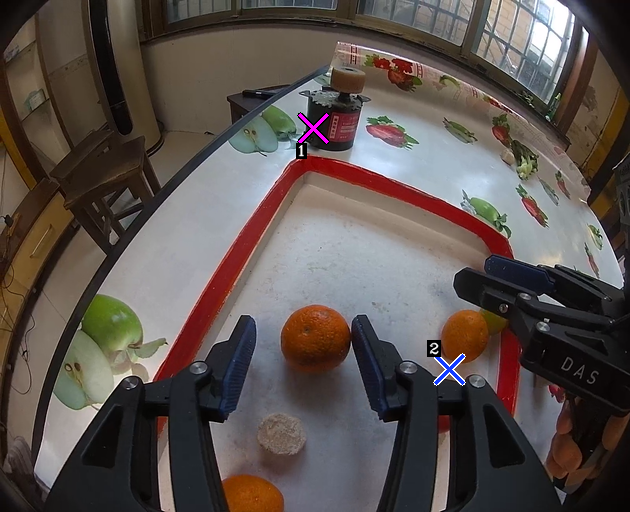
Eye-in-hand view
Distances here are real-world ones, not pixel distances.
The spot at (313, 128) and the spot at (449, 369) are 0.25 meters apart.
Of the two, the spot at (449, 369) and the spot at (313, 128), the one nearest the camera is the spot at (449, 369).
